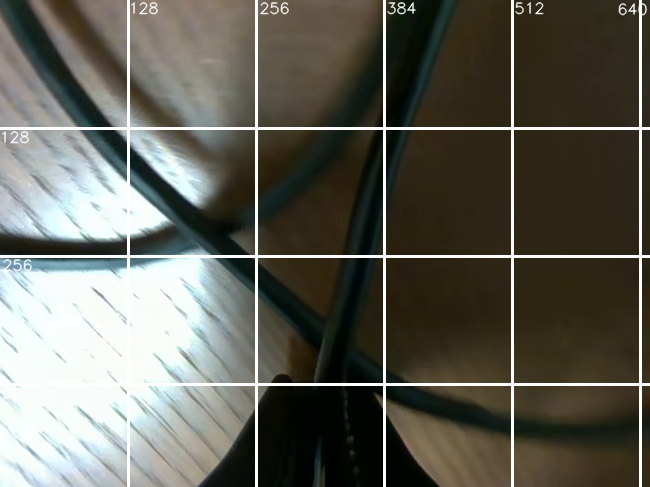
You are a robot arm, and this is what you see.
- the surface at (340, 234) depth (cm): 8.8
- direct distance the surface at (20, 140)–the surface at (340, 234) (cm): 6.1
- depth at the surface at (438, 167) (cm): 8.5
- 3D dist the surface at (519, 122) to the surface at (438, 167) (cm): 1.7
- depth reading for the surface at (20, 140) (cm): 7.7
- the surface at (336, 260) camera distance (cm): 9.0
